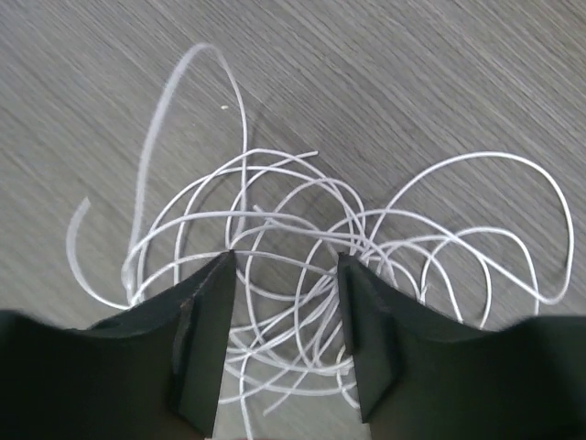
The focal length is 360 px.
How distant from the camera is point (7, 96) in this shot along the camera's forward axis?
19.2 cm

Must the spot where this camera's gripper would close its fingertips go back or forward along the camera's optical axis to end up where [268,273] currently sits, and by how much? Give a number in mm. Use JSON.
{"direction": "forward", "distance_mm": 41}

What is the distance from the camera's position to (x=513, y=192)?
7.22 inches

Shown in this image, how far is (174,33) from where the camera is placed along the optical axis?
0.19 meters

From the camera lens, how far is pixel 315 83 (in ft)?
0.61

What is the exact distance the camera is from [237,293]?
19.2 centimetres

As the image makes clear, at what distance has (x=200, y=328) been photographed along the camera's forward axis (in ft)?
0.29

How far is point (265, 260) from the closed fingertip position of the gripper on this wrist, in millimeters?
43

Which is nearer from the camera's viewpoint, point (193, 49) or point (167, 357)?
point (167, 357)

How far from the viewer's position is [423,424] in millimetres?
63

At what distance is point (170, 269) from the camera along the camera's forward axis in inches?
7.59

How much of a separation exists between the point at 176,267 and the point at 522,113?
7.76 inches

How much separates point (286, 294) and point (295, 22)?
0.465 feet

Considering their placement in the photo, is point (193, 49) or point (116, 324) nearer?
point (116, 324)

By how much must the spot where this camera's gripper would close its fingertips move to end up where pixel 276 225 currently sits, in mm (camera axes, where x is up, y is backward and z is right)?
(15, -40, -6)

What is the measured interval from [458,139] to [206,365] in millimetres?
160

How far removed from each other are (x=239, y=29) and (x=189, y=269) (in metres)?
0.13

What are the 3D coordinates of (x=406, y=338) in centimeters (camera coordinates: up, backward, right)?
(-2.1, -6.3, 2.0)

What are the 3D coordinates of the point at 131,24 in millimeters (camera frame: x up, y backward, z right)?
(103, -188, -86)

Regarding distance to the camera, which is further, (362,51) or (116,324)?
(362,51)

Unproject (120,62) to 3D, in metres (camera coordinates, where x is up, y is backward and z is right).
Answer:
(0.083, -0.189, -0.092)

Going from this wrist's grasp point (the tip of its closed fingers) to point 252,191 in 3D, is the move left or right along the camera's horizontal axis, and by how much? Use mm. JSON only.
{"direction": "left", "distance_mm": 19}

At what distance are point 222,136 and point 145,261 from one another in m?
0.08

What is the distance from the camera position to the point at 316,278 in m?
0.19

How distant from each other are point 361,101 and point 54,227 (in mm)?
178
